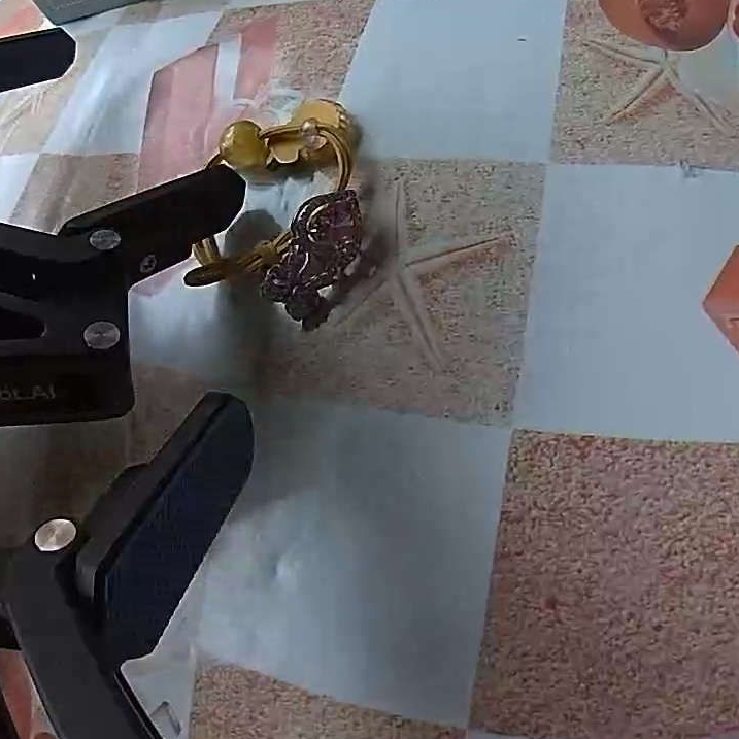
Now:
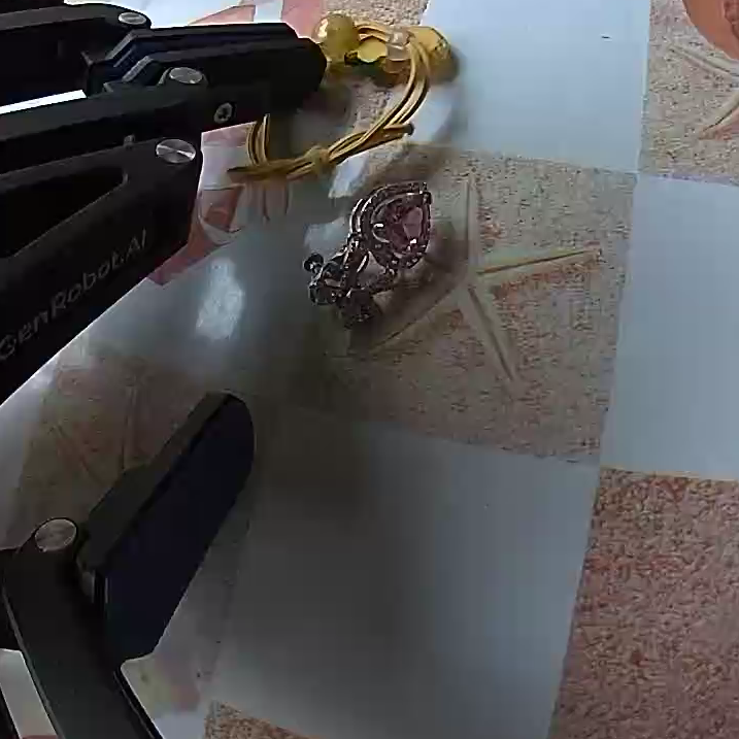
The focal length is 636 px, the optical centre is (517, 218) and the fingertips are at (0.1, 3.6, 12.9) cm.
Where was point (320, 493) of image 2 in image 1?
[275, 461]
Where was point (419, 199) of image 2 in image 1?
[347, 205]
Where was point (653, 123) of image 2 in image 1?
[564, 114]
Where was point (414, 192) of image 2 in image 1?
[343, 199]
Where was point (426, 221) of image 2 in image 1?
[356, 223]
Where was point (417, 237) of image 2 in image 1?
[350, 238]
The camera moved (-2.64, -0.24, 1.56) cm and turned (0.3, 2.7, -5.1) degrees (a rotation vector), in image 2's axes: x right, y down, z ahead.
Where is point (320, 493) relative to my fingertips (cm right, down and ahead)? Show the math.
Match in image 1: (275, 461)
Lens distortion: too large to triangulate
Estimated depth ~ 10.9 cm
Right of the camera ~ -3.8 cm
Down from the camera ~ 5.2 cm
From the fingertips = (right, down, depth) - fingertips = (-3.8, 5.2, 10.9) - (0.1, 3.6, 12.9) = (-3.9, 1.6, -2.0) cm
Would closing now pinch that exact spot? maybe
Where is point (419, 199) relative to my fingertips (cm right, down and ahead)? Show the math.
Match in image 1: (347, 205)
Lens distortion: small
Without the rotation = (347, 205) rotated by (-0.3, -2.7, 5.1) degrees = (316, 192)
Parallax in x = 316 - 419 = -103 px
Pixels from centre = 316 - 517 = -201 px
Depth = (focal length * move right - pixels from centre * move ahead) / parallax = (636 * (-2.64) - (-201) * 1.56) / (-103) = (-1679.04 - (-313.56)) / (-103) = -1365.48 / (-103) = 13.3 cm
Right of the camera = (x - centre x) * depth / focal length = (419 - 517) * 13.3 / 636 = -2.0 cm
Down from the camera = (y - centre y) * depth / focal length = (199 - 218) * 13.3 / 636 = -0.4 cm
From the fingertips = (right, down, depth) - fingertips = (-2.0, -0.4, 13.3) - (0.1, 3.6, 12.9) = (-2.1, -4.0, 0.4) cm
Would closing now pinch that exact spot? no
